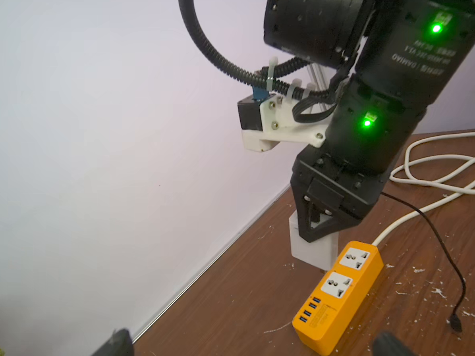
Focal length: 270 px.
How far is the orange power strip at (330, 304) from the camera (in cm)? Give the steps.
Physical span ≈ 16.1 cm
Edges: (306, 345), (369, 244)
Span in pixels = √((369 − 306)² + (345 − 244)²) = 119 px
Distance from the camera = focal length × physical span ÷ span in pixels = 270 × 16.1 ÷ 119 = 36.5 cm
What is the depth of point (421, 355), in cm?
28.4
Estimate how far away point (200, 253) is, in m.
0.615
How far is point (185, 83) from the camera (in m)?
0.566
